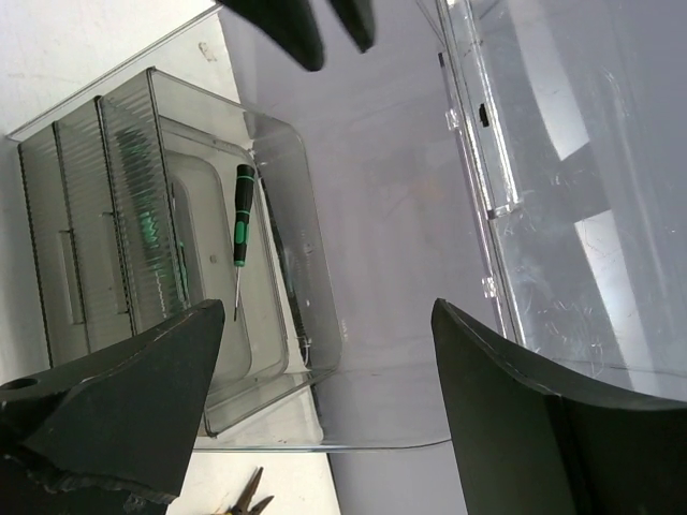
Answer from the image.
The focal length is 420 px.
Horizontally, the pliers @ (256,477) are offset from the gripper to the left.
The forward offset of the screwdriver @ (244,172) from the gripper's fingertips along the approach axis is 0.239 m.
The estimated depth of the pliers @ (256,477) from the camera is 0.491 m.
The side of the gripper that the screwdriver @ (244,172) is on is the left.
